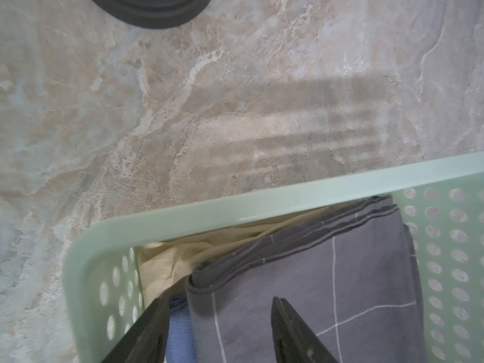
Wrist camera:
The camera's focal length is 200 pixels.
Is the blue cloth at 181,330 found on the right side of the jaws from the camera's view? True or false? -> false
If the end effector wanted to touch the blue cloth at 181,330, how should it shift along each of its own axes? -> 2.6 cm to the left, then 3.9 cm down, then 1.0 cm forward
